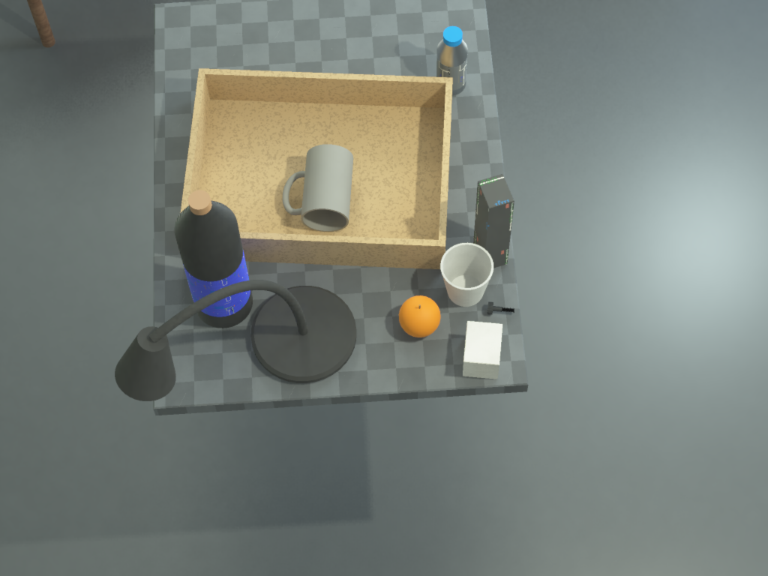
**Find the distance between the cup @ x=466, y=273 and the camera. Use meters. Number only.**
2.44

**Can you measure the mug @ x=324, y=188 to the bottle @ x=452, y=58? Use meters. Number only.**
0.30

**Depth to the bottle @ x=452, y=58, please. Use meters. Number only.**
2.50

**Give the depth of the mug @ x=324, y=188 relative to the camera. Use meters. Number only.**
2.43

